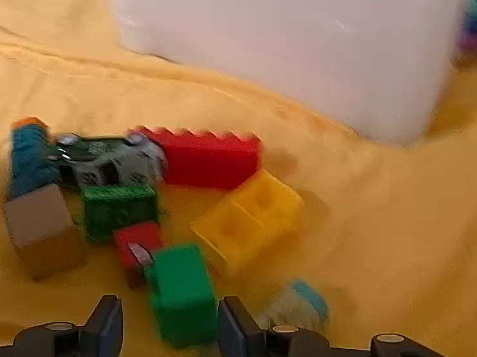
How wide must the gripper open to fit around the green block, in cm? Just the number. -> 2.5
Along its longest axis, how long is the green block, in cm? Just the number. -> 4.2
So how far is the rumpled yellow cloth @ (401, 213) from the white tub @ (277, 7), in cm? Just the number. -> 12.6
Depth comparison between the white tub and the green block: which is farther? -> white tub
